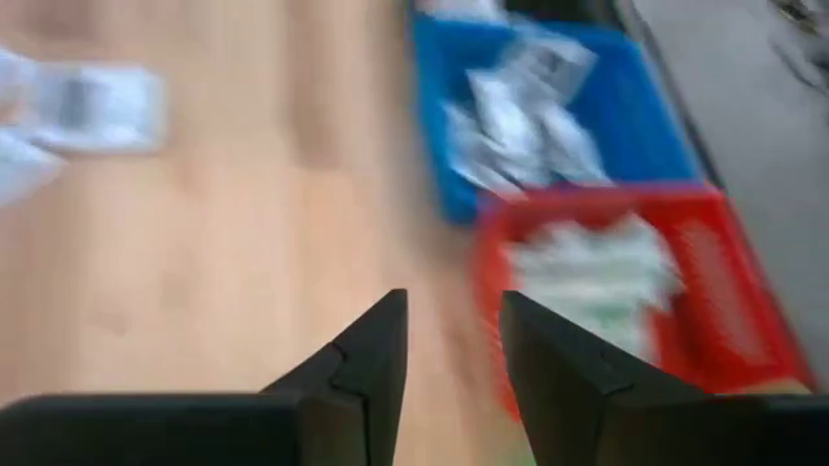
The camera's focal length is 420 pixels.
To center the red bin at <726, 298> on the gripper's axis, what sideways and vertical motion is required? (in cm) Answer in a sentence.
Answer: The sideways and vertical offset from the gripper's axis to the red bin at <726, 298> is 16.3 cm to the right and 5.9 cm down.
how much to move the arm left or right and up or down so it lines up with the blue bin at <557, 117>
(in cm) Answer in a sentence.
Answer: Correction is 8.2 cm to the right and 3.1 cm up.
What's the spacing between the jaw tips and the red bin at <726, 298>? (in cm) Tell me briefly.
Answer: Approximately 20.6 cm.
